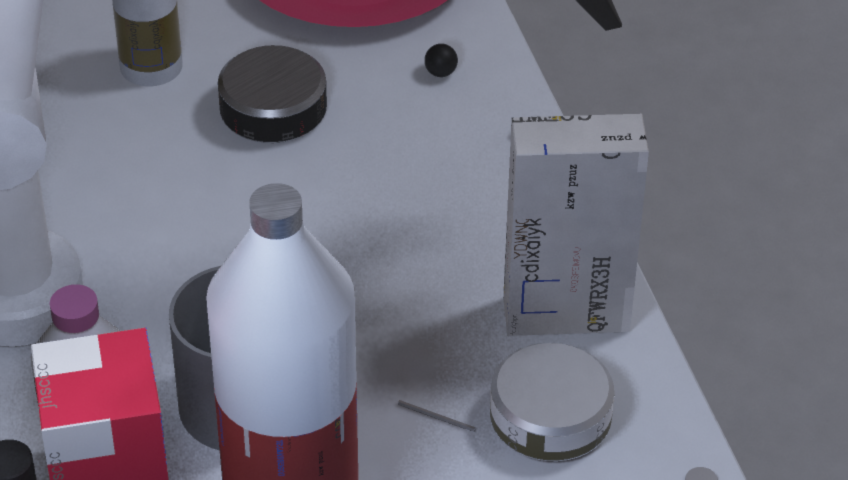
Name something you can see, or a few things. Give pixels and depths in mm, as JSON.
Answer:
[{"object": "ball", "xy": [441, 60], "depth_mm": 1845}]

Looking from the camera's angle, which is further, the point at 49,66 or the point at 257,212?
the point at 49,66

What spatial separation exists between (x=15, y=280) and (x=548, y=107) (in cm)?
46.0

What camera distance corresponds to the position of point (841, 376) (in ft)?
9.339

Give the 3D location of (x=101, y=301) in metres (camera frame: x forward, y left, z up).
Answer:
(1.688, 0.236, -0.045)

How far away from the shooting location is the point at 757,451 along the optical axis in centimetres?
276.2

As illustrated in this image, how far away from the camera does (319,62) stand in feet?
6.157

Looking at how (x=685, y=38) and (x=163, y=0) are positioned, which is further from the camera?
(x=685, y=38)

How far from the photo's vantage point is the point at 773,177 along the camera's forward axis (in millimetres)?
3096

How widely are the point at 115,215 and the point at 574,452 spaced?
41.2 centimetres

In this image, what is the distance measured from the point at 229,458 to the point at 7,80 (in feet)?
0.953

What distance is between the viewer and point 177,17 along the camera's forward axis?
1.832 meters

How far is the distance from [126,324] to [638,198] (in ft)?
1.263

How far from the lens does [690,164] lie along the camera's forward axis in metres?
3.112

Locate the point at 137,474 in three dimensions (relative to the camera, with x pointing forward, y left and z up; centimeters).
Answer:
(139.0, 17.2, -14.1)

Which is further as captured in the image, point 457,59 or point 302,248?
point 457,59

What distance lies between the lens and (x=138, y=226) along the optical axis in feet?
5.717

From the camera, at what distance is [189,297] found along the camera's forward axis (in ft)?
5.175
